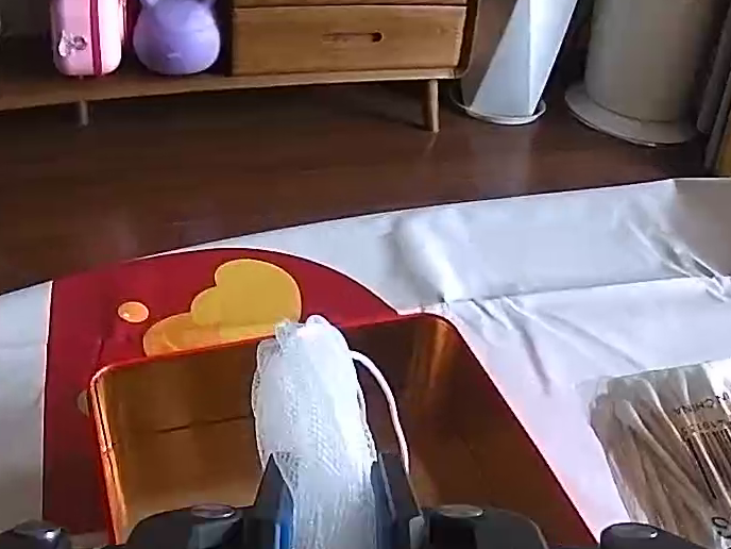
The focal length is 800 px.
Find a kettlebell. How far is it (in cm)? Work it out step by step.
Position in the image: (179, 36)
Edges: (141, 9), (214, 9)
Span in pixels = 214 - 141 = 73 px
Real span ≈ 14.1 cm
Depth = focal length · real span / span in pixels = 800 · 14.1 / 73 = 154.5 cm
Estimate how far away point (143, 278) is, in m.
0.493
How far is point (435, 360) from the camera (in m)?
0.399
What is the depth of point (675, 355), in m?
0.465
